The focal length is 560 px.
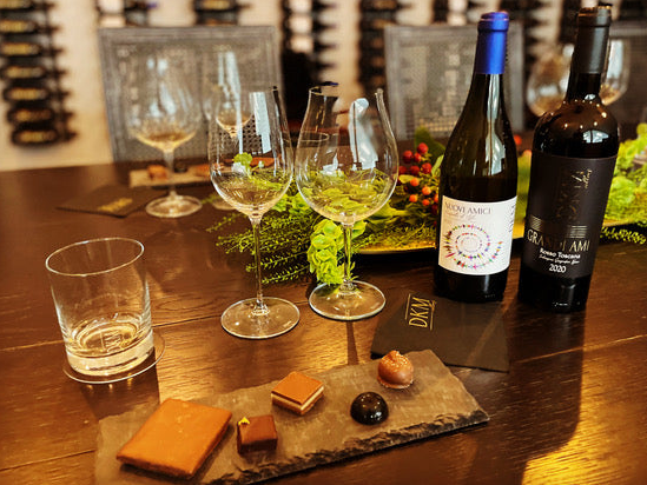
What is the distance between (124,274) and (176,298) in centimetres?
19

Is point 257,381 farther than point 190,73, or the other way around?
point 190,73

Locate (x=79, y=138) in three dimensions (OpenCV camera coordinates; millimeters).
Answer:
(-1695, -725, 3859)

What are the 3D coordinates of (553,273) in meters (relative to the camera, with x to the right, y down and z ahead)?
(0.30, 0.04, 0.72)

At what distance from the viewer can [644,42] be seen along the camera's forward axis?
87.6 inches

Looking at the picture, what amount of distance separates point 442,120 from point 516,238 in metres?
1.14

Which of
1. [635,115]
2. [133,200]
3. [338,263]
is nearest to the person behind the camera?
[338,263]

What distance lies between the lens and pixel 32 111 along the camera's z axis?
3.64 metres

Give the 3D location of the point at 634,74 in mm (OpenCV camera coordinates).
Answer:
(1271, -686, 2258)

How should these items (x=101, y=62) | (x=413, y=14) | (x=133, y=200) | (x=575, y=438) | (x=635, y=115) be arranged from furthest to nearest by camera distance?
(x=413, y=14) > (x=635, y=115) > (x=101, y=62) > (x=133, y=200) > (x=575, y=438)

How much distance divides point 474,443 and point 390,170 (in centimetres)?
35

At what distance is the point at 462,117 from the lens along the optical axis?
0.80m

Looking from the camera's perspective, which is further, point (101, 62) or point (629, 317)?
point (101, 62)

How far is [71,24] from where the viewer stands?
3624 millimetres

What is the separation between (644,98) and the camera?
226cm

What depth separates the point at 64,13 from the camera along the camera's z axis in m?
3.59

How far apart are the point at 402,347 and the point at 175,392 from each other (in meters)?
0.26

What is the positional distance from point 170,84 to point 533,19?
4019 mm

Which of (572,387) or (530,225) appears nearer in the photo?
(572,387)

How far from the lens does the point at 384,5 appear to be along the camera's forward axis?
161 inches

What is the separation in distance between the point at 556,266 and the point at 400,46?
56.8 inches

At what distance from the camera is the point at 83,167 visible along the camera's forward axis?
1.49 metres

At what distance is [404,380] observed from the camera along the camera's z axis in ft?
1.85
